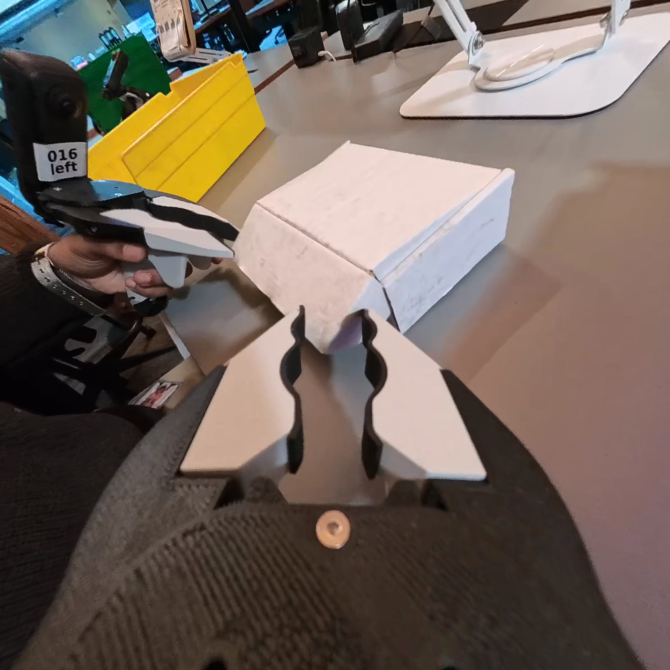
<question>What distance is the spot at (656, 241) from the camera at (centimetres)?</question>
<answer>16.6 cm</answer>
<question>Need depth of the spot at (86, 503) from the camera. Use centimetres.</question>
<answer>19.4 cm</answer>
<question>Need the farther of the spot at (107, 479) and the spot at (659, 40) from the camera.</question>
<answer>The spot at (659, 40)</answer>
